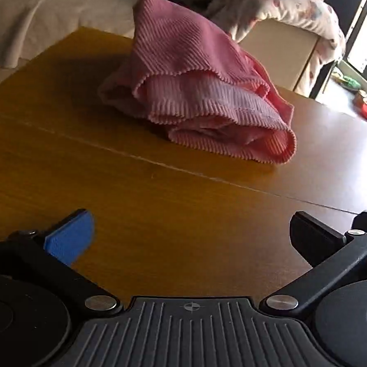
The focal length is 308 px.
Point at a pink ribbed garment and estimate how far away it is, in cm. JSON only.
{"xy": [201, 89], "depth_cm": 21.7}
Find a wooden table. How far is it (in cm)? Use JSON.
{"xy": [32, 164], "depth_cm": 17.6}
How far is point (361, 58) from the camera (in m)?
3.28
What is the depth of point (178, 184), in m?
0.21
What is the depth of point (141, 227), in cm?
16.6
